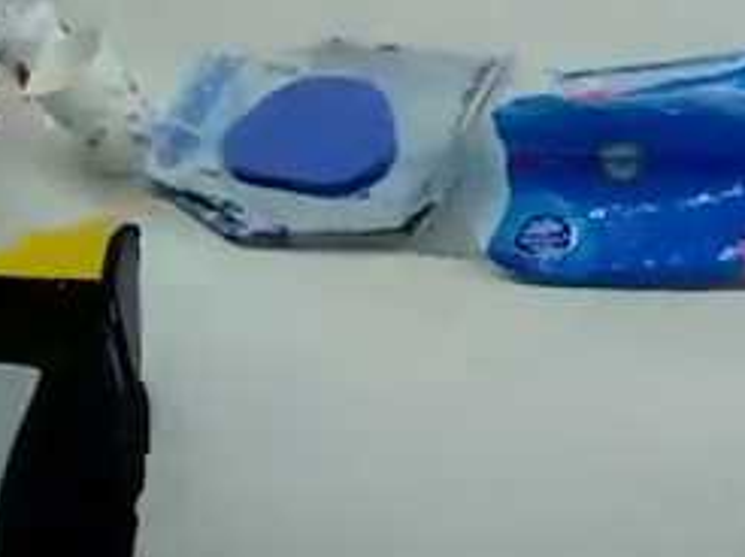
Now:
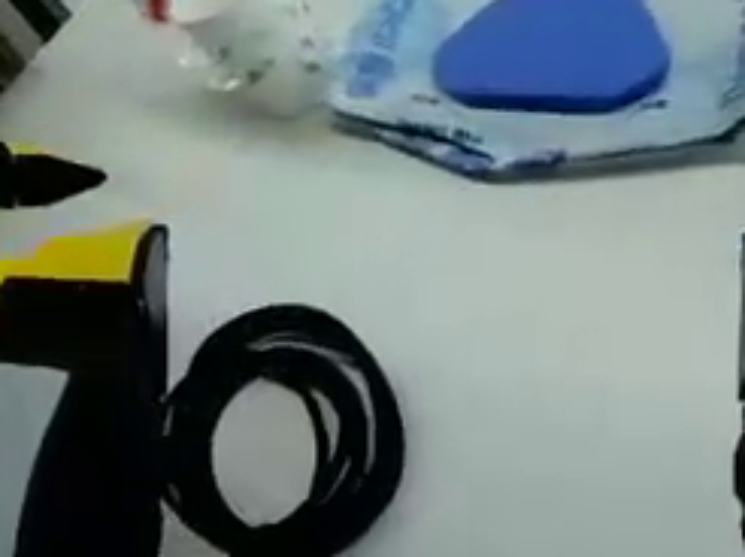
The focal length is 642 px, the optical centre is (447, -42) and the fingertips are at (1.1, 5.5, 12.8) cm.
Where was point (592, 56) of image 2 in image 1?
[334, 146]
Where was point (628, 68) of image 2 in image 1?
[355, 160]
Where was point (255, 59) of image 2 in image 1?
[90, 129]
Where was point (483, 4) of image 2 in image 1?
[269, 91]
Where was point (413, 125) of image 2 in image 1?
[194, 193]
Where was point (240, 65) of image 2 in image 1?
[80, 133]
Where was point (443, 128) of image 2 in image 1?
[214, 198]
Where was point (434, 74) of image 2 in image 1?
[222, 151]
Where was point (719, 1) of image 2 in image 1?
[446, 104]
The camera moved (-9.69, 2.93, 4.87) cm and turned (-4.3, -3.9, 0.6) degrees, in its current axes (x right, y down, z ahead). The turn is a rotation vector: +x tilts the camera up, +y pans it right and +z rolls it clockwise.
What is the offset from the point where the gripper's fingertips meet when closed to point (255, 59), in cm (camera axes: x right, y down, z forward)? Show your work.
Same point in image 1: (90, 129)
Lens distortion: too large to triangulate
Estimated depth: about 31.3 cm
Right of the camera: about -9.7 cm
Down from the camera: about 5.1 cm
From the fingertips = (right, down, depth) - fingertips = (-9.7, 5.1, 31.3) - (1.1, 5.5, 12.8) = (-10.8, -0.4, 18.5) cm
Is that point where the fingertips would close? no
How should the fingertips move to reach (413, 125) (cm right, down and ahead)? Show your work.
Same point in image 1: (194, 193)
Lens distortion: too large to triangulate
Estimated depth: about 27.9 cm
Right of the camera: about -1.5 cm
Down from the camera: about 7.5 cm
From the fingertips = (right, down, depth) - fingertips = (-1.5, 7.5, 27.9) - (1.1, 5.5, 12.8) = (-2.6, 2.0, 15.1) cm
Is that point where the fingertips would close? no
